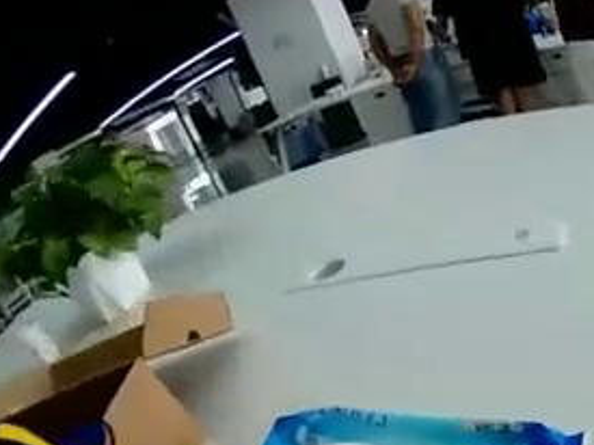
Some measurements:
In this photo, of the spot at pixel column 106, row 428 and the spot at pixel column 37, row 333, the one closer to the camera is the spot at pixel column 106, row 428.
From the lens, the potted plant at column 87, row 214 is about 686mm away.
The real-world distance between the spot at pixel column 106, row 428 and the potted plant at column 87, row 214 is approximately 513mm.
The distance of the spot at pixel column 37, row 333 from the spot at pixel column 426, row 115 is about 2471mm.
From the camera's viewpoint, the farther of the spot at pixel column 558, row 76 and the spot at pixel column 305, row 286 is the spot at pixel column 558, row 76.
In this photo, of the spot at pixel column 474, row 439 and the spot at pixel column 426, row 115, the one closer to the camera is the spot at pixel column 474, row 439.
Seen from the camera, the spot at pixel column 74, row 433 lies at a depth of 332mm.
